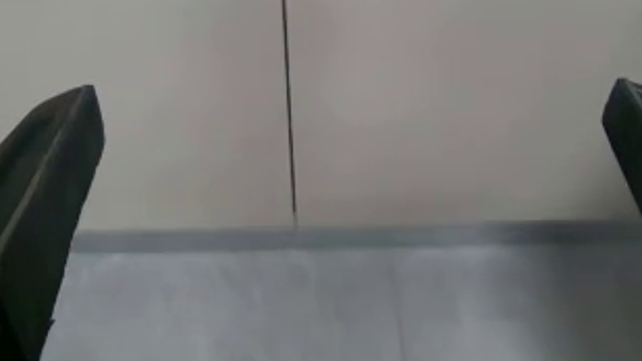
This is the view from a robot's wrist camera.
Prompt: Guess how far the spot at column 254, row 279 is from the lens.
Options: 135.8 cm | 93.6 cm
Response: 93.6 cm

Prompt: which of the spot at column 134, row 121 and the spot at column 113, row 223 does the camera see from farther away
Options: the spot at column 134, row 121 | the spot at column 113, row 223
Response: the spot at column 113, row 223

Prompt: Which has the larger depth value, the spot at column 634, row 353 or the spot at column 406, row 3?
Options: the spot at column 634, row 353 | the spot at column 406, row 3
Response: the spot at column 634, row 353

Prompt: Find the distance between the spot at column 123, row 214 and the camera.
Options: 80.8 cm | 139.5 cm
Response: 80.8 cm

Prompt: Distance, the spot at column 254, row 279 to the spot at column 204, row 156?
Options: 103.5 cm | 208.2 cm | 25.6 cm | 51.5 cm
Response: 25.6 cm

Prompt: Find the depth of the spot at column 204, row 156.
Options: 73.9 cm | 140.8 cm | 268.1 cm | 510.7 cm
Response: 73.9 cm

